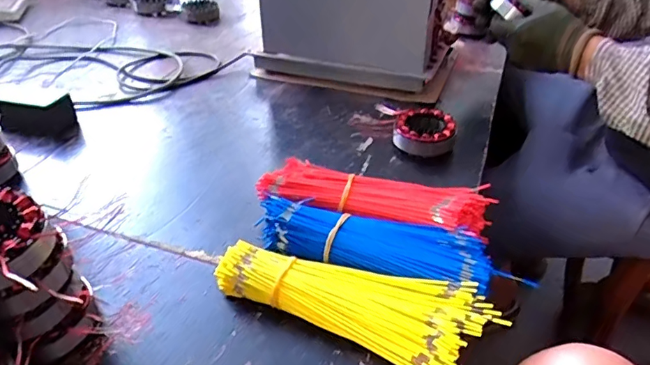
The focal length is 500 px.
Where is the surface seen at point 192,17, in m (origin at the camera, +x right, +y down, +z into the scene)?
(-0.306, -0.381, 1.141)

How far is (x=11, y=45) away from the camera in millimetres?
1034

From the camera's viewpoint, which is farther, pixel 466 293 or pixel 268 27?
pixel 268 27

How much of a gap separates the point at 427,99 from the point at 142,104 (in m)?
0.481

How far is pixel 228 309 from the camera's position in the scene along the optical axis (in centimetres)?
49.4

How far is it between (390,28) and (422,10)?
0.054 meters

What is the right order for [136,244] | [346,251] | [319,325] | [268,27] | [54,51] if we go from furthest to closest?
[54,51], [268,27], [136,244], [346,251], [319,325]

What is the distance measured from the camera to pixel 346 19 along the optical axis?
2.617ft

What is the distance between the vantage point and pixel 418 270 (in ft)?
1.583

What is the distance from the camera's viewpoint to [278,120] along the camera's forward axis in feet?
2.580

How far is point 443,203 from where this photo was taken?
0.554 metres

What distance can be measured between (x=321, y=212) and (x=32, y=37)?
91.8 cm

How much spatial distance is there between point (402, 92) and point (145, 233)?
47.9cm

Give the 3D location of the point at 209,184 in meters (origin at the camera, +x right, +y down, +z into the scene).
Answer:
(-0.155, 0.002, 0.664)

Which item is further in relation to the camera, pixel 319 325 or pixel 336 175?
pixel 336 175

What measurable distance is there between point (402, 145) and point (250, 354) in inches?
14.39

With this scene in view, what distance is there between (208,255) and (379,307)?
8.14 inches

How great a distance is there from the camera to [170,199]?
2.096 ft

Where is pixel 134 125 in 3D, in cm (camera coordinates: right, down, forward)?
(-31.1, -9.3, 81.1)

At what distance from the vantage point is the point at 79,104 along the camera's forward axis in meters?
0.829

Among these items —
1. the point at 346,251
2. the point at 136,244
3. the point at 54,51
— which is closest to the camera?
the point at 346,251

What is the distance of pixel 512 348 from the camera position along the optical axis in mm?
1026
